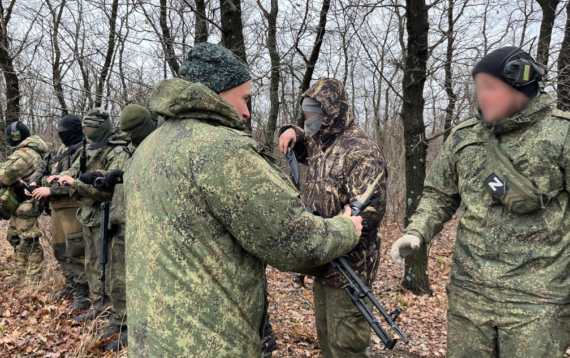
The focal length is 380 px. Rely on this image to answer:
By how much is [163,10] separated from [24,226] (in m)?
4.66

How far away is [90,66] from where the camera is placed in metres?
6.50

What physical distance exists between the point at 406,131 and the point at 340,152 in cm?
272

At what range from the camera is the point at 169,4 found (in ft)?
23.9

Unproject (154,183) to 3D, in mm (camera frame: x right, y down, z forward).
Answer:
(-600, 22, 1721)

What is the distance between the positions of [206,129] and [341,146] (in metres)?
1.60

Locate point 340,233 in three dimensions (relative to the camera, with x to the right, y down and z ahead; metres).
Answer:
(0.29, 0.28, 1.93)

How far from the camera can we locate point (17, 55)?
894cm

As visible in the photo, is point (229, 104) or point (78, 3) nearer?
point (229, 104)

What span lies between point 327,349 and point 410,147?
10.6 feet

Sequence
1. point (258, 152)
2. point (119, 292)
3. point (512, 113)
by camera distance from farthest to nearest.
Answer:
point (119, 292), point (512, 113), point (258, 152)

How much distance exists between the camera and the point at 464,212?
2.40m

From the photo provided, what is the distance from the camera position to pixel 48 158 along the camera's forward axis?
6250 mm

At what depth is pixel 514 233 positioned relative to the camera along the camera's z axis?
2.15 metres

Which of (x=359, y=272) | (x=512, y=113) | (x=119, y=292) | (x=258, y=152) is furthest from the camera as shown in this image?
(x=119, y=292)

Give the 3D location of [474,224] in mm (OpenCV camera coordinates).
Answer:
(1166, 280, 2307)

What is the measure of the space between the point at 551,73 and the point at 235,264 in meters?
6.26

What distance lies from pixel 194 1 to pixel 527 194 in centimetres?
585

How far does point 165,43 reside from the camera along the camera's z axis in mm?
6289

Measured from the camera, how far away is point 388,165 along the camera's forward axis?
28.1 feet

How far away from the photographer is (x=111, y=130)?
5297 millimetres

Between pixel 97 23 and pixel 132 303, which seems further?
pixel 97 23
